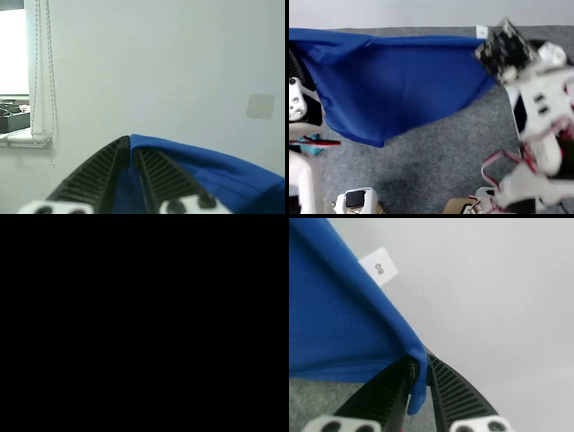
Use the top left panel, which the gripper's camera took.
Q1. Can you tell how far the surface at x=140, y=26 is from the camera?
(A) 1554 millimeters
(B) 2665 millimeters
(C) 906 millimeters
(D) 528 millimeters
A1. (D)

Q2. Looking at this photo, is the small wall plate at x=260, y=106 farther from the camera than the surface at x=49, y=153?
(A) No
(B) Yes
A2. (A)

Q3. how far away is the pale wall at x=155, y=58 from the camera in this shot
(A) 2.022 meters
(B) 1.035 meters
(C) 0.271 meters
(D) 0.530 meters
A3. (D)

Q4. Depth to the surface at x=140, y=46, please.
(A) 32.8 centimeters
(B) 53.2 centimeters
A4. (B)

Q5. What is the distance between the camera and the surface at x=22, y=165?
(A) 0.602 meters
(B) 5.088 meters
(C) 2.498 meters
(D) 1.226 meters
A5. (A)

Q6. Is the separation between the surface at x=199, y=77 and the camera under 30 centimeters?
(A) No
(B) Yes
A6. (A)

